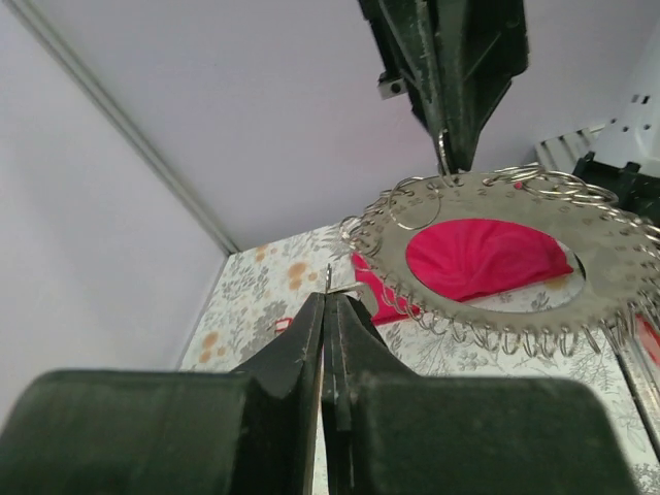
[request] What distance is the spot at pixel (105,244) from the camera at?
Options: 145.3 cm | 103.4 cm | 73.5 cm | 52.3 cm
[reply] 73.5 cm
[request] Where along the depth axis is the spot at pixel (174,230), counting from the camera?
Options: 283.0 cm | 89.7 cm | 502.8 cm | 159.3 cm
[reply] 89.7 cm
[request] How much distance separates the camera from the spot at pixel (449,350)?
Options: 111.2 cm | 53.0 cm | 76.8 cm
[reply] 53.0 cm
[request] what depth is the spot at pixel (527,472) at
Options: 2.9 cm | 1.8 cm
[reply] 2.9 cm
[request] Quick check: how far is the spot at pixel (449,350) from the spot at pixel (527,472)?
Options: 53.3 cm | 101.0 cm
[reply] 53.3 cm
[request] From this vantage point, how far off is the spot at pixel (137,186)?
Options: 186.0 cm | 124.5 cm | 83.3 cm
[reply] 83.3 cm
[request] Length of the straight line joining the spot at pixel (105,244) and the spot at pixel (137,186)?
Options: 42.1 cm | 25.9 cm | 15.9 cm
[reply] 15.9 cm
